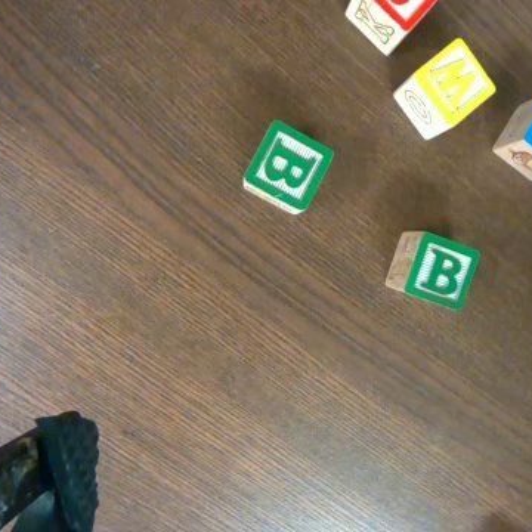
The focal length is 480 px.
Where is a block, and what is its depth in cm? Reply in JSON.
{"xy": [448, 87], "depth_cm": 21.6}
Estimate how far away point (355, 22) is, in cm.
23.5
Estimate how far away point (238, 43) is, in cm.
22.9
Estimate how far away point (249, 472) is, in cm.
24.1
